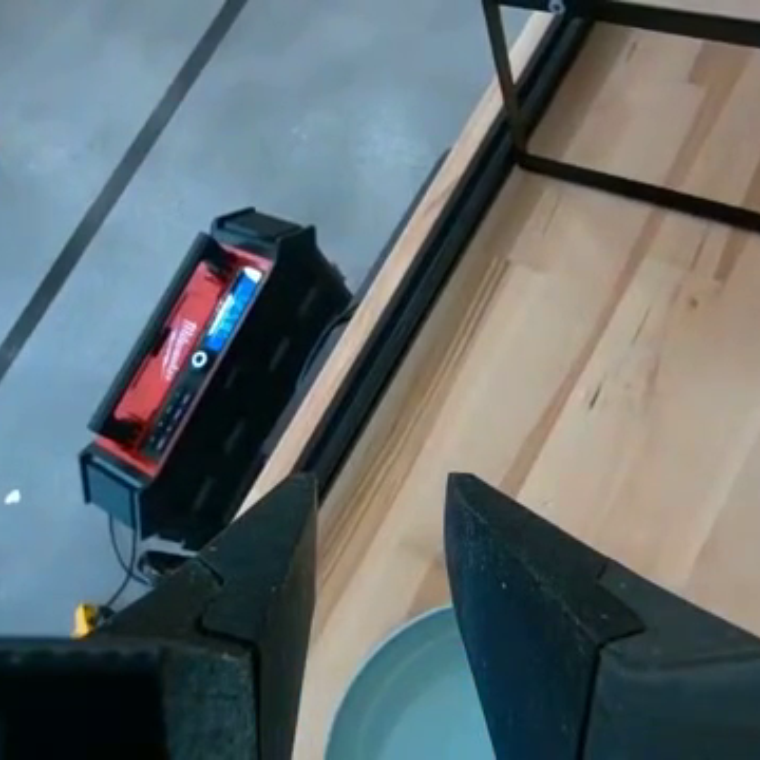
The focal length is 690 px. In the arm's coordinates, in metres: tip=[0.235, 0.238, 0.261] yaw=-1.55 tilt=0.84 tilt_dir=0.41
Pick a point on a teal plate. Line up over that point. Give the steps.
Teal plate: pixel (410, 714)
Going straight down, the gripper lands at: (558, 624)
Gap right in the image ≈ -0.077 m
Gap up in the image ≈ -0.041 m
Image right, in the arm's axes = (cos(yaw), sin(yaw)) = (cos(-1.55), sin(-1.55)) = (0.021, -1.000)
Image up, in the arm's axes = (-sin(yaw), cos(yaw)) = (1.000, 0.021)
Move = gap right × image right + gap up × image up = -0.077 × (0.021, -1.000) + (-0.041) × (1.000, 0.021) = (-0.043, 0.076) m
New position = tip + move = (0.235, 0.238) + (-0.043, 0.076) = (0.192, 0.314) m
Distance to move = √((-0.043)² + 0.076²) = 0.087 m
Already lined up (within 0.02 m)? 0.087 ≥ 0.02, so no
